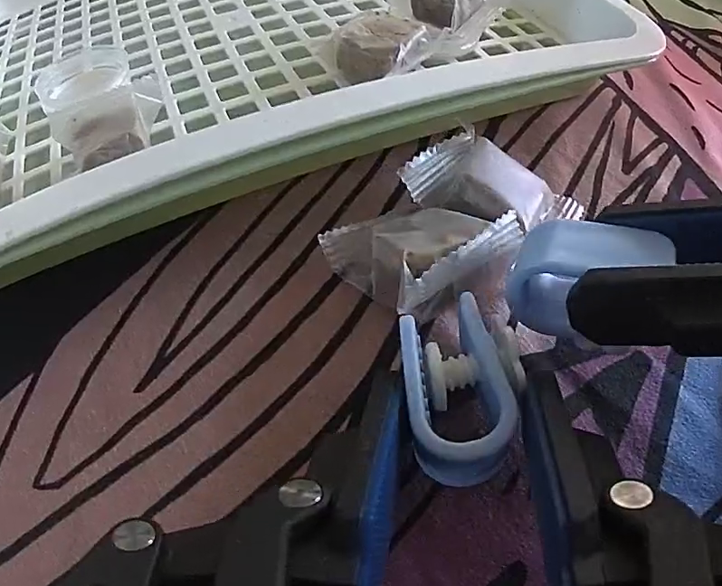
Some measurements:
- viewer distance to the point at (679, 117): 21 cm
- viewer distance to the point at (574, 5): 22 cm
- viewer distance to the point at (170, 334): 15 cm
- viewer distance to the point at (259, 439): 13 cm
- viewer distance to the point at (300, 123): 14 cm
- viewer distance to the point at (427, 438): 11 cm
